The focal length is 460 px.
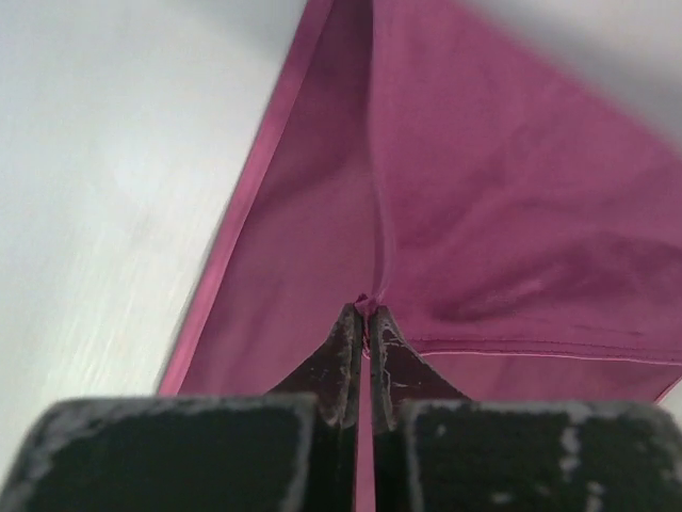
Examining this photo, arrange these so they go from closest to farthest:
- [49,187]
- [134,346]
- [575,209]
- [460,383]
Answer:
[49,187]
[134,346]
[575,209]
[460,383]

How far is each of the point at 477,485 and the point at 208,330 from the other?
20.2cm

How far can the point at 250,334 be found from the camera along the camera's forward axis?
0.740 ft

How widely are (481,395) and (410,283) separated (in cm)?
14.5

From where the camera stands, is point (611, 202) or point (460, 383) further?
point (460, 383)

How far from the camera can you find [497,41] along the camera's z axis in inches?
7.13

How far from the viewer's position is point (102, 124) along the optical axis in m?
0.158

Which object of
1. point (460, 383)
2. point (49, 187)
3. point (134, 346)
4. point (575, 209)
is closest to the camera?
point (49, 187)

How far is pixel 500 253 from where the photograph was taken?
0.240 metres

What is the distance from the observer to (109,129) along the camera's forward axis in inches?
6.29

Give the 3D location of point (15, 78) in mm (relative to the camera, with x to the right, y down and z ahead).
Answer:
(-98, -53, 144)

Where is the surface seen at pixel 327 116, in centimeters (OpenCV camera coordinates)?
(-0.5, -5.4, 17.9)

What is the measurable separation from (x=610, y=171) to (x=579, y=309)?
0.087 meters

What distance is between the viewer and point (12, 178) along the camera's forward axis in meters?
0.159

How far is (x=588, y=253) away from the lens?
0.848 feet

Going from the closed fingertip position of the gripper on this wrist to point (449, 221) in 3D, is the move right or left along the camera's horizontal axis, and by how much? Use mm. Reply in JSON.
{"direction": "right", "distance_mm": 44}

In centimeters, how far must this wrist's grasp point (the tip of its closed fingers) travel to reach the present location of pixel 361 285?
7.9

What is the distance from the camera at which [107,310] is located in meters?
0.198

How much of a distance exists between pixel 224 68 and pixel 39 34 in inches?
2.05

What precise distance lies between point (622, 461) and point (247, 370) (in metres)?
0.224

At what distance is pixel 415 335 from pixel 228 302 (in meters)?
0.102

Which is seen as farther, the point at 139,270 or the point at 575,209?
the point at 575,209

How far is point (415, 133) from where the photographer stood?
0.193m

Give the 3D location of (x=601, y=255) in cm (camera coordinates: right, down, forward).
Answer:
(15.6, 0.0, 26.2)

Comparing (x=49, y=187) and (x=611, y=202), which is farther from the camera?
(x=611, y=202)

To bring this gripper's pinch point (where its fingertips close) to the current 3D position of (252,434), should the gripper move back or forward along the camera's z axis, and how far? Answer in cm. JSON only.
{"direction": "back", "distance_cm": 11.6}

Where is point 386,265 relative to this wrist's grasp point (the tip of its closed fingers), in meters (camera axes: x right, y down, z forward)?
(0.013, -0.014, 0.072)
